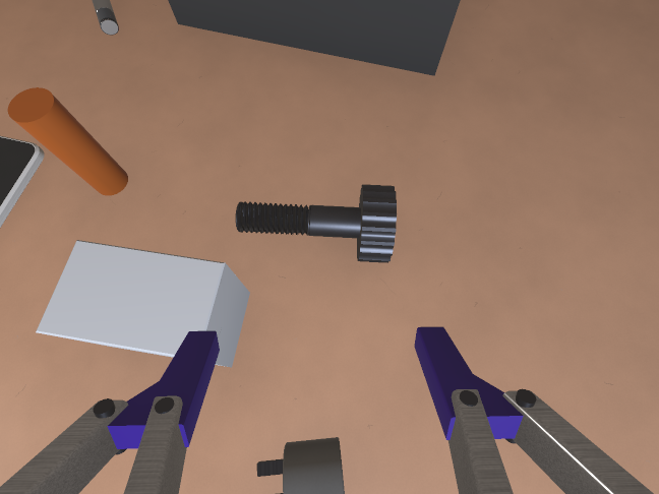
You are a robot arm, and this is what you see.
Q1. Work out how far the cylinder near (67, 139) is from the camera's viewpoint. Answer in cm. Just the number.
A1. 20.7

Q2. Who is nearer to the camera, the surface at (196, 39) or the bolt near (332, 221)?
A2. bolt near (332, 221)

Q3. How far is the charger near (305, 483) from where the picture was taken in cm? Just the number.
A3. 16.6

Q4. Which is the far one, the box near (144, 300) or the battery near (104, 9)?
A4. battery

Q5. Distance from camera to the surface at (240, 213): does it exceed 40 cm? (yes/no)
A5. no

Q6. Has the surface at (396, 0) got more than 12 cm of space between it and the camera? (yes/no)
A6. yes

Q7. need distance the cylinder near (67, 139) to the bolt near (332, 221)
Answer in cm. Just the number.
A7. 16.0

